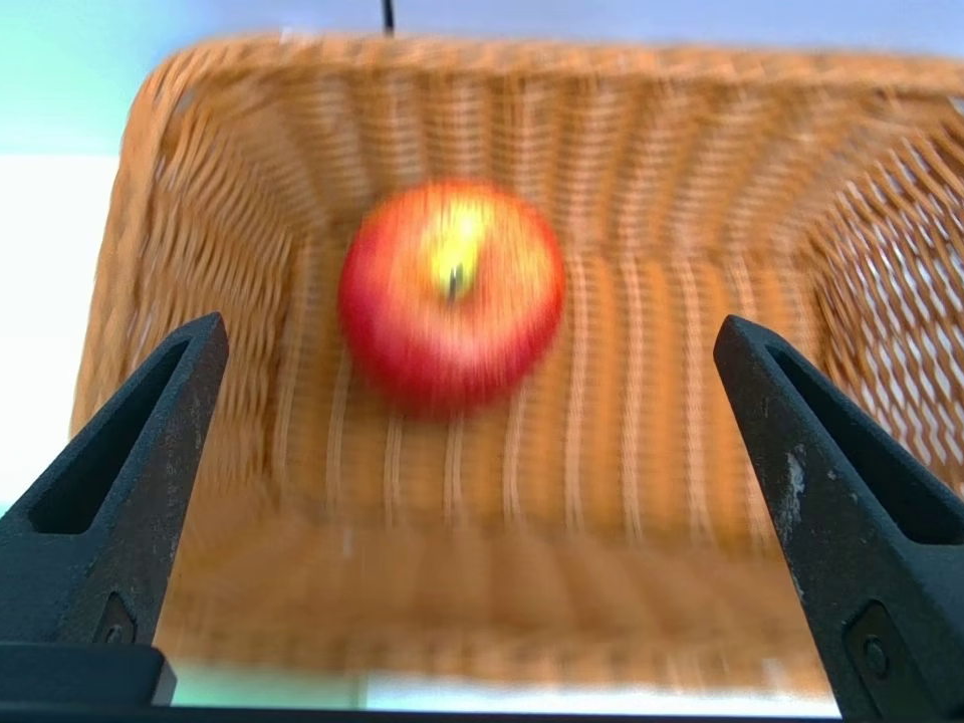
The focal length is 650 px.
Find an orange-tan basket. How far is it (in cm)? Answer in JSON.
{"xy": [802, 192], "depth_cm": 25.0}
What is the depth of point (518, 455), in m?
0.265
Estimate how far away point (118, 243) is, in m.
0.206
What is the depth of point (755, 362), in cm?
10.5
